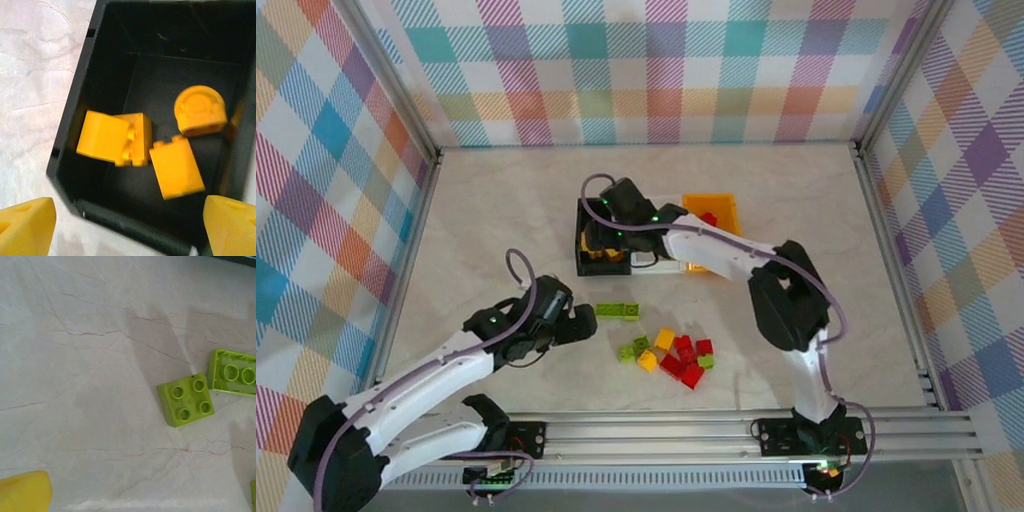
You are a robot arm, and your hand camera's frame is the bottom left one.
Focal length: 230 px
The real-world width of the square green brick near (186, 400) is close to 3.5 cm.
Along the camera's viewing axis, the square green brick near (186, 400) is 15.8 cm out.
